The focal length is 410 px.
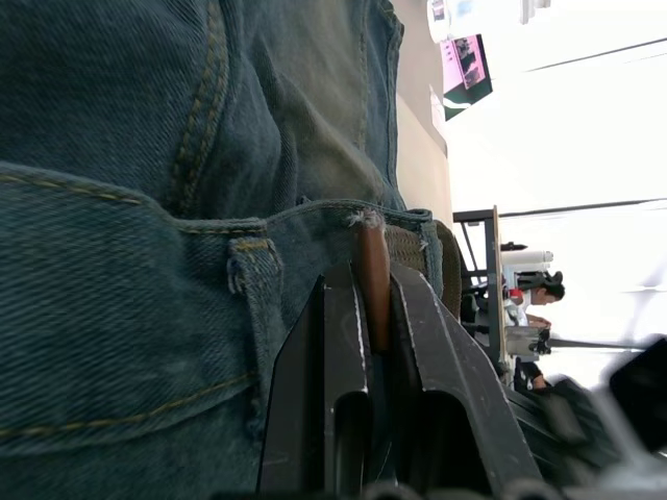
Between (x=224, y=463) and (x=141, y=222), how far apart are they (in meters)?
0.059

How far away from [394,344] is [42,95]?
0.271 ft

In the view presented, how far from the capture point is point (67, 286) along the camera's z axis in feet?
0.229

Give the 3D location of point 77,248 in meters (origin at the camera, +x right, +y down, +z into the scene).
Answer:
(-0.045, 0.000, 0.072)

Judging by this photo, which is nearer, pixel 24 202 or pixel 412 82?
pixel 24 202

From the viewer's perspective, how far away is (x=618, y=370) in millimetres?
191

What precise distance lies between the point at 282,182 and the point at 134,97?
0.230ft

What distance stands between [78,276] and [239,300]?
0.040 meters

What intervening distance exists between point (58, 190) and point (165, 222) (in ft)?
0.073

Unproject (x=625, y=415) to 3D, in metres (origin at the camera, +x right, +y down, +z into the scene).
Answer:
(0.132, 0.075, 0.181)

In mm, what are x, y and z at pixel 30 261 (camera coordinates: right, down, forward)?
(-49, 2, 66)

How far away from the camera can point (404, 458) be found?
0.216 feet

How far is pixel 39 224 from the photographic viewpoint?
0.225 ft

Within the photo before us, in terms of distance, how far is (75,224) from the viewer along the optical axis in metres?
0.073

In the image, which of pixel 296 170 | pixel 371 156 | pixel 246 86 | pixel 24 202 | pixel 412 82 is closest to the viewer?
pixel 24 202

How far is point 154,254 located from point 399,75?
372 millimetres

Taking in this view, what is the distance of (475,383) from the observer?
0.062 metres

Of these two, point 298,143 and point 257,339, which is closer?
point 257,339

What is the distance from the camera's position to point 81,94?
0.280 feet

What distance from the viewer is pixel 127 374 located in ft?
0.249

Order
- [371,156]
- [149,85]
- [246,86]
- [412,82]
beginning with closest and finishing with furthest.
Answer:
[149,85] < [246,86] < [371,156] < [412,82]

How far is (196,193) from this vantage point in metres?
0.112
